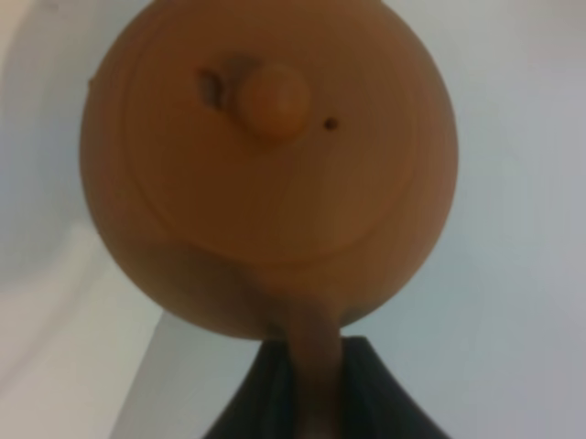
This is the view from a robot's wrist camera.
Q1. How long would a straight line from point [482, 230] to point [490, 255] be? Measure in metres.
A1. Roughly 0.017 metres

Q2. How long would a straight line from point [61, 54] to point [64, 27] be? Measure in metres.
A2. Roughly 0.009 metres

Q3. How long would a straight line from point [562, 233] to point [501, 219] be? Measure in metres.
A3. Roughly 0.034 metres

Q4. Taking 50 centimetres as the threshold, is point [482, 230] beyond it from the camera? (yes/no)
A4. No

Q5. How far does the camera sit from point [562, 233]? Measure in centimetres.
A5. Roughly 32.3 centimetres

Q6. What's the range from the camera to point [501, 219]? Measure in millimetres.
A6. Roughly 331 millimetres

